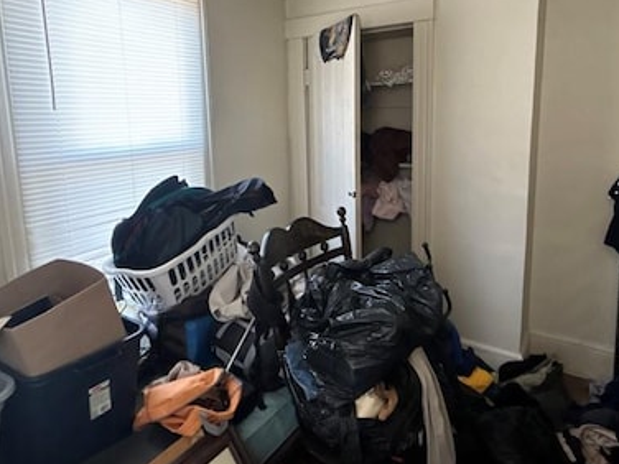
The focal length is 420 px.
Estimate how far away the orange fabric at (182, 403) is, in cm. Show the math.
Edge pixels: (137, 410), (241, 397)
True size: about 31.0 cm
Apparent size = sqrt((241 - 137)^2 + (410 - 397)^2) = 105 px
Depth = focal length * true size / apparent size = 420 * 31.0 / 105 = 124.0 cm
